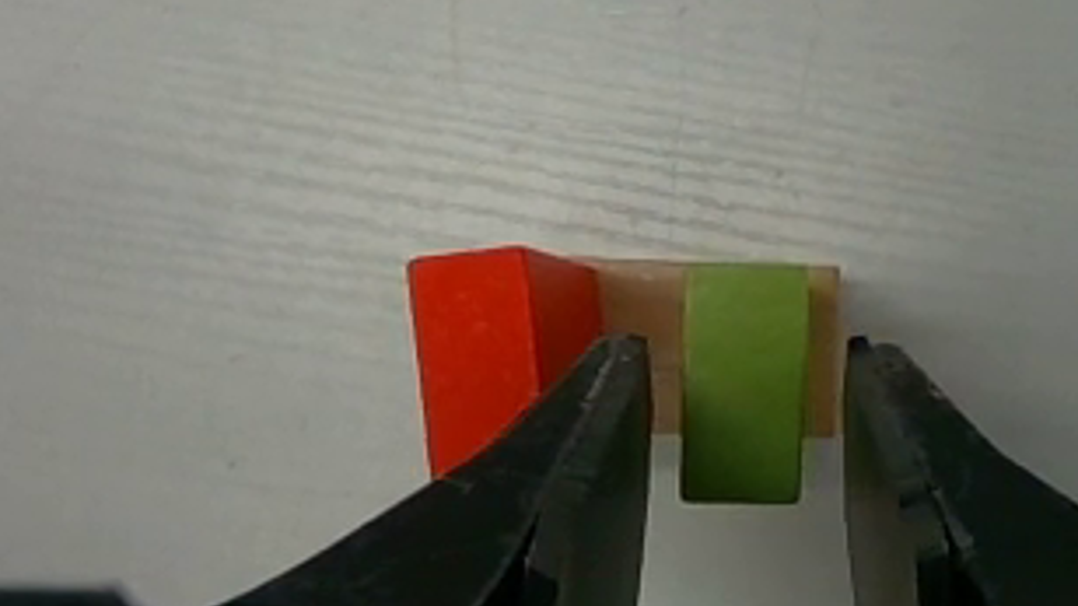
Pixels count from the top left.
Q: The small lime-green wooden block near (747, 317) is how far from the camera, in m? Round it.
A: Approx. 0.14 m
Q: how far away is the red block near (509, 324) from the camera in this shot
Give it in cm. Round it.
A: Approx. 15 cm
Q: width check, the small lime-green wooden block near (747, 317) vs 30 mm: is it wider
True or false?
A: False
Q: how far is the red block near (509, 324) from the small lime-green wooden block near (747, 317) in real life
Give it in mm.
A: Approx. 25 mm
